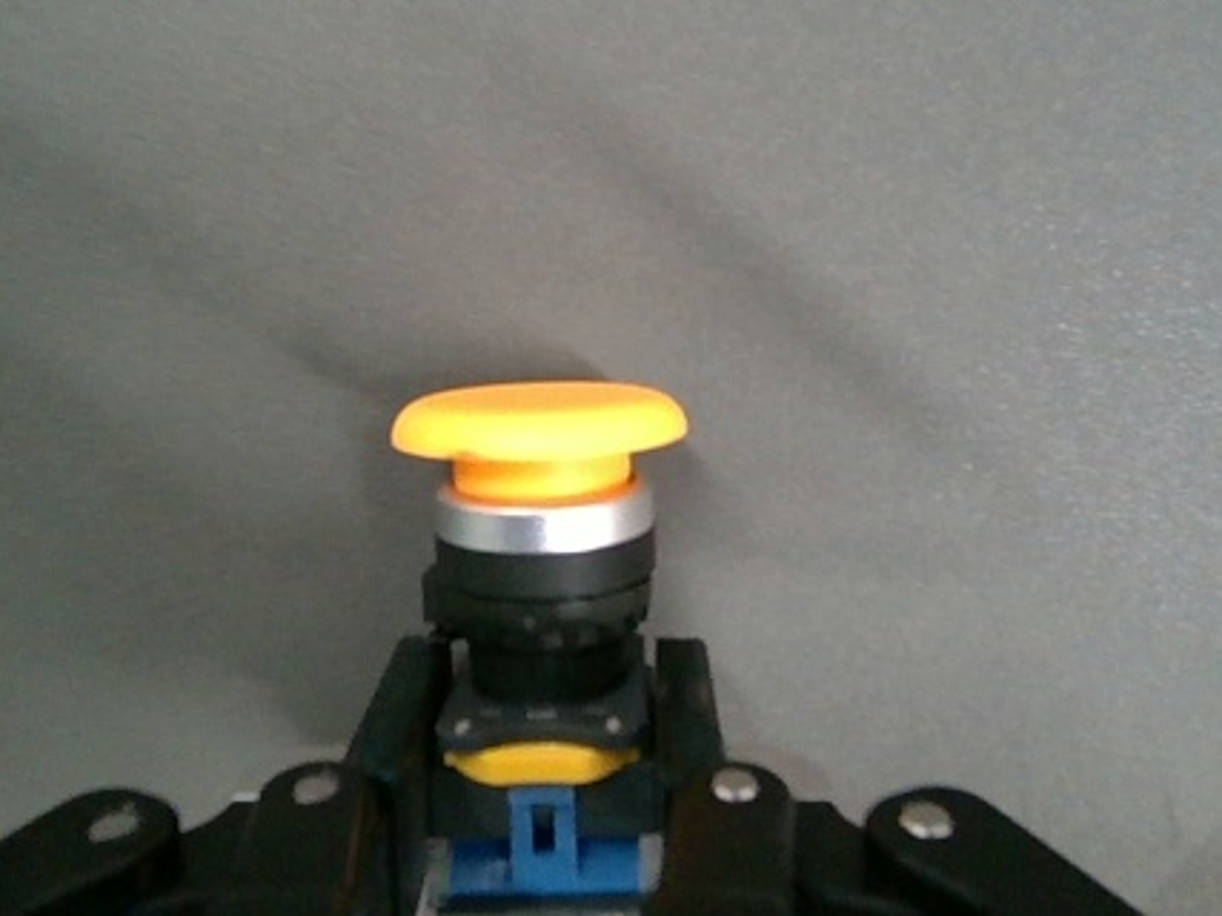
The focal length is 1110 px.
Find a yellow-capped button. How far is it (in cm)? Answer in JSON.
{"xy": [539, 439], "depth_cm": 13.9}
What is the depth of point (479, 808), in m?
0.139
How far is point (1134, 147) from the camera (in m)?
0.172
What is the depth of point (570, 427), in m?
0.140
